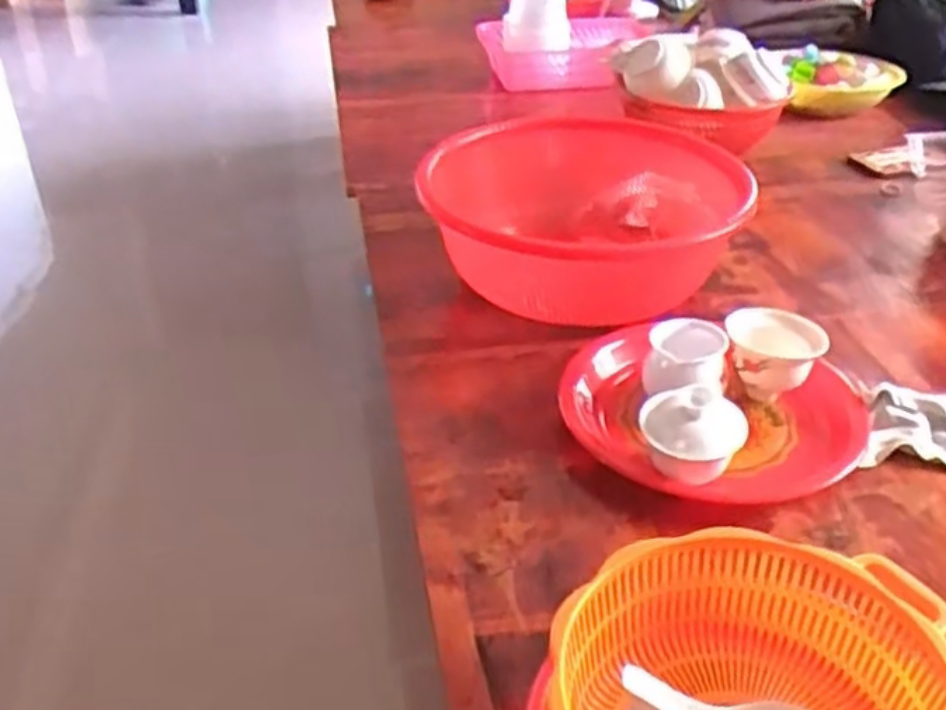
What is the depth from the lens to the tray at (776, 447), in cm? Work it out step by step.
Opposite edges: (559, 385), (866, 452)
Actual size across the line of sight ≈ 27.1 cm
Size in the image = sqrt((866 - 559)^2 + (452 - 385)^2) = 314 px
Focal length ≈ 910 px
Distance from the camera = focal length * actual size / size in the image = 910 * 27.1 / 314 = 78.5 cm
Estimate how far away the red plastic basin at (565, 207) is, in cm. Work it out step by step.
Opposite edges: (414, 190), (757, 201)
Actual size across the line of sight ≈ 37.7 cm
Size in the image = sqrt((757 - 414)^2 + (201 - 190)^2) = 343 px
Distance from the camera = focal length * actual size / size in the image = 910 * 37.7 / 343 = 100.0 cm
